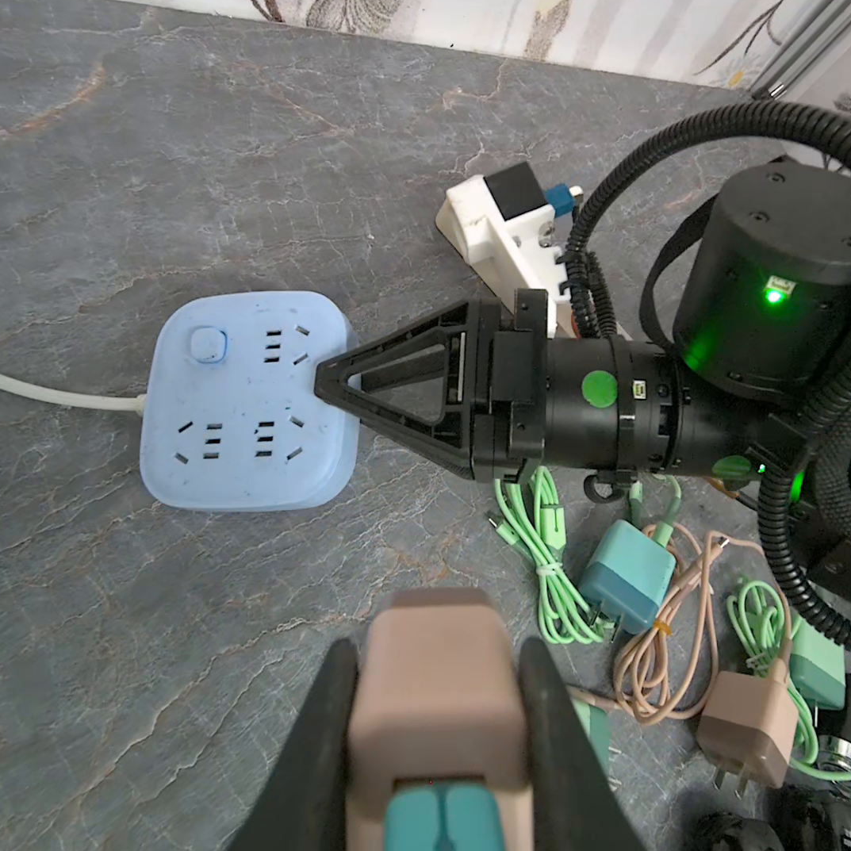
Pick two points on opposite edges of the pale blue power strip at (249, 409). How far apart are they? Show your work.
Physical size ≈ 10.2 cm
Edge pixels: (249, 293), (249, 511)
Size in pixels = 511 - 293 = 218 px
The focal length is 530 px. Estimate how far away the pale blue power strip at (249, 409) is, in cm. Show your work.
Distance = focal length · physical size / size in pixels = 530 · 10.2 / 218 = 24.8 cm
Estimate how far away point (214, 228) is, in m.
0.330
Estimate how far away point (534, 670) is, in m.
0.084
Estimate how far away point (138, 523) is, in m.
0.252
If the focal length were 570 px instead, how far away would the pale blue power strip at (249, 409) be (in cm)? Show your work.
Distance = focal length · physical size / size in pixels = 570 · 10.2 / 218 = 26.7 cm
